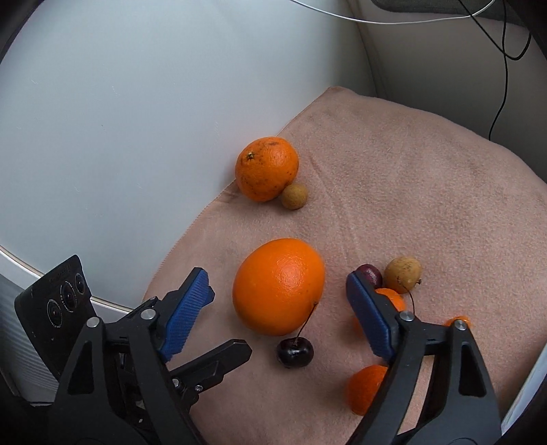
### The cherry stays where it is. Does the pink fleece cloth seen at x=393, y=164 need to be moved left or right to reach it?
Left

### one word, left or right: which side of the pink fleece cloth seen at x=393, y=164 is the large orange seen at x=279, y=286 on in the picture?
Left

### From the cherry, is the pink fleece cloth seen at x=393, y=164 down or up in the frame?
Up

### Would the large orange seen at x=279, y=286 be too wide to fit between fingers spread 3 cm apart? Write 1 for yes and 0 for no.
1

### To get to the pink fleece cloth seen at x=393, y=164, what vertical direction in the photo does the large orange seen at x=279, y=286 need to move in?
Up

